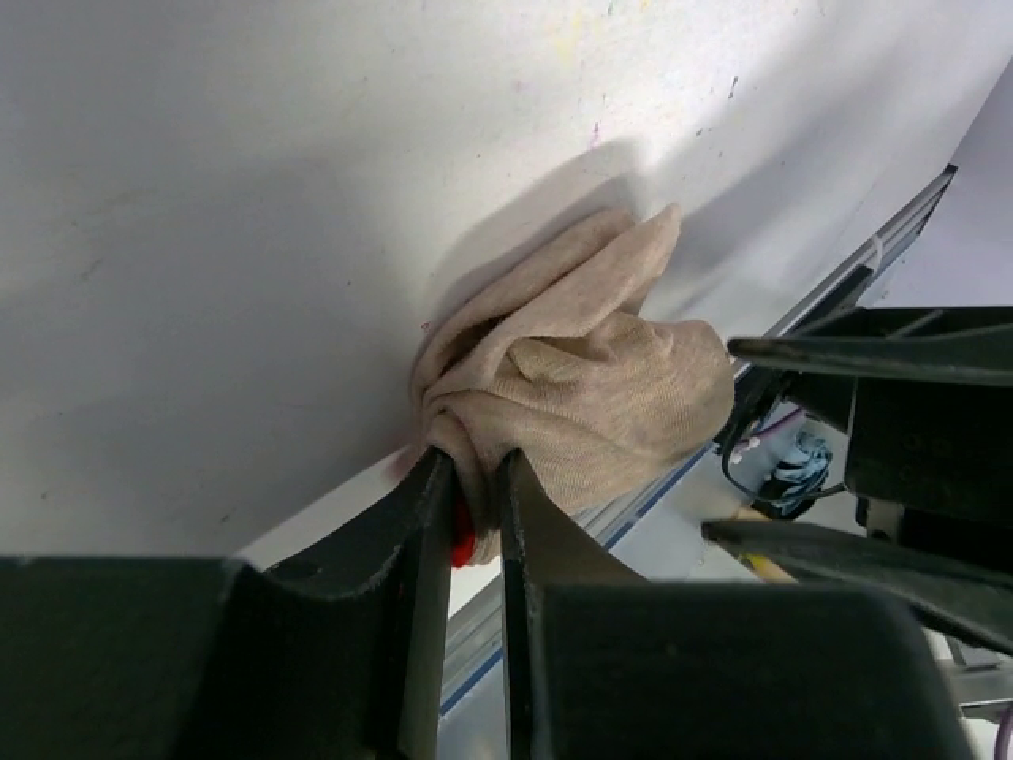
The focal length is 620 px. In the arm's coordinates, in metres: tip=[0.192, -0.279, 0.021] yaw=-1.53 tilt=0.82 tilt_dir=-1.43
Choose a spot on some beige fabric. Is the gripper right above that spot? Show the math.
Beige fabric: pixel (546, 368)
Where the gripper would land: (479, 457)
Offset right in the picture ~ 0.019 m
Offset up in the picture ~ 0.019 m
Picture right, in the arm's axes = (cos(yaw), sin(yaw)) = (cos(-1.53), sin(-1.53)) = (0.041, -0.999)
Picture up, in the arm's axes = (-sin(yaw), cos(yaw)) = (0.999, 0.041)
Move = offset right * picture right + offset up * picture up = 0.019 * (0.041, -0.999) + 0.019 * (0.999, 0.041) = (0.020, -0.018) m
Goal = tip + move = (0.192, -0.279) + (0.020, -0.018) = (0.212, -0.297) m
Distance to move = sqrt(0.020**2 + (-0.018)**2) = 0.027 m
Lined up (within 0.02 m)? 0.027 >= 0.02, so no
